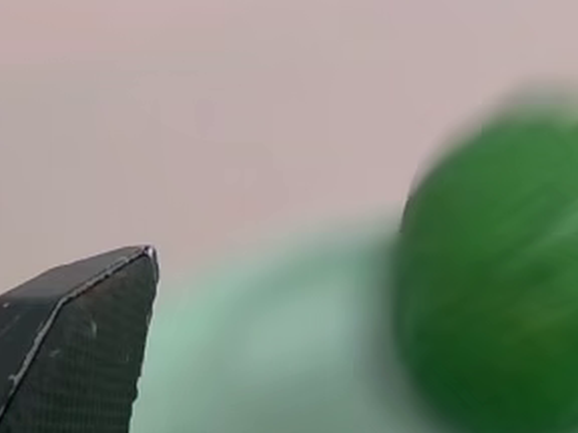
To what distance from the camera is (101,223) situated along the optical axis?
0.24m

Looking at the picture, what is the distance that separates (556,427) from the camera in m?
0.13

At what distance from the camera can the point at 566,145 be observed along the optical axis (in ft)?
0.43

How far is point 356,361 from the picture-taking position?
178 millimetres

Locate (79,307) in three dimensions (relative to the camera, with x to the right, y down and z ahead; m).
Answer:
(-0.021, 0.009, 0.084)

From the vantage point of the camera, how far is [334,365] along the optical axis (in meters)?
0.18

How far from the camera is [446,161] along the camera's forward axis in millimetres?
141

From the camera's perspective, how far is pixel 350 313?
188 millimetres

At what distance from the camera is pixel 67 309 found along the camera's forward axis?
0.264 ft

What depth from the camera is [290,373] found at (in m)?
0.18
